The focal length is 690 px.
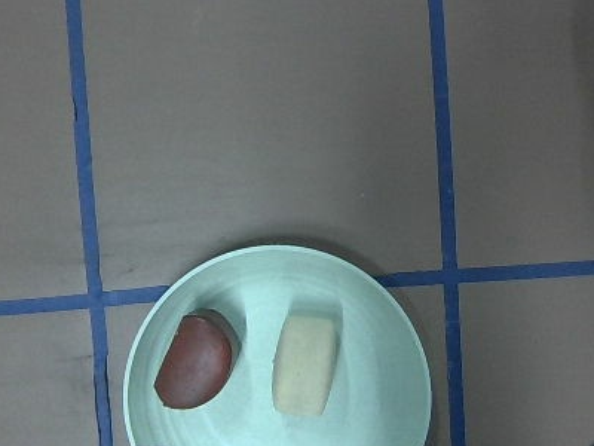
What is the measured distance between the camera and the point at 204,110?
45.9 centimetres

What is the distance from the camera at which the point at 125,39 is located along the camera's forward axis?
0.457 meters

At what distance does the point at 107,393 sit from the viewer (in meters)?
0.473

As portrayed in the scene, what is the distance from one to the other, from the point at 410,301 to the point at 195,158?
0.174m

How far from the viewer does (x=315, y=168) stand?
0.459 meters

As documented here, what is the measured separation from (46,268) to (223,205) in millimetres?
126

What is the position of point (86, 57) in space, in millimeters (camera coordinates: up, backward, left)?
(110, -459, 139)

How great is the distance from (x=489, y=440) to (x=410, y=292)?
0.116 metres

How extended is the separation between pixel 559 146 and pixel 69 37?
13.14 inches

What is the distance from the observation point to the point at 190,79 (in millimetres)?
457

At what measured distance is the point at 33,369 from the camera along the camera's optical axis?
47.3 cm

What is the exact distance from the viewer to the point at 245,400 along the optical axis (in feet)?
1.532

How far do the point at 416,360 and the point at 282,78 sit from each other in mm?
205

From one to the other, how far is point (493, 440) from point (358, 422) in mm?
94

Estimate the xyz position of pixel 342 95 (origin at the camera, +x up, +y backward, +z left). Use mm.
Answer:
(85, -455, -30)

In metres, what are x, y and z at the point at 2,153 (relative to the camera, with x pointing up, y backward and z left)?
(0.046, -0.464, 0.196)

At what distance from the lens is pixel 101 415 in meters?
0.474

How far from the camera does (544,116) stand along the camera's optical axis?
1.483 feet
